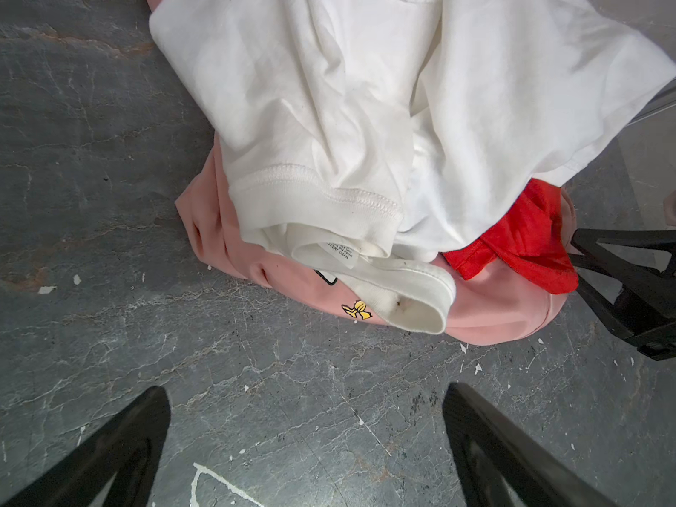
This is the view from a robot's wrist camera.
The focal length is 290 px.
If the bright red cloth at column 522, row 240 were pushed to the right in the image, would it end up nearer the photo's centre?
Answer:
no
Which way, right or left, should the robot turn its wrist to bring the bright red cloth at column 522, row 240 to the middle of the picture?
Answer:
right
